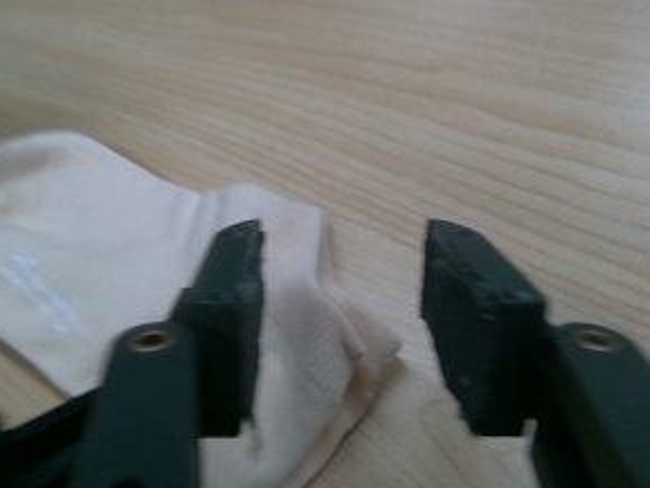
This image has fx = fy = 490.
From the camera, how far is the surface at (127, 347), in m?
0.067 meters
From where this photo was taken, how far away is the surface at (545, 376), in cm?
6.8 centimeters
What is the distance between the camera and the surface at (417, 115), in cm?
19.5 centimeters
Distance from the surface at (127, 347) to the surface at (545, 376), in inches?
2.3 inches
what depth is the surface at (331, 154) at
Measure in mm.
193 millimeters
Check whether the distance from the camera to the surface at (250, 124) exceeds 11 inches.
no
